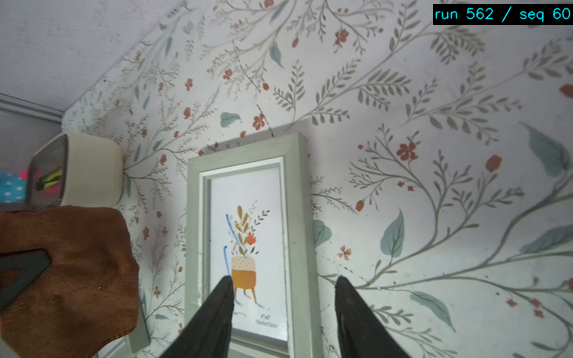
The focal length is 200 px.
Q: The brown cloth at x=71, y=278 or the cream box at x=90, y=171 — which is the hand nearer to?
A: The brown cloth — that one's closer.
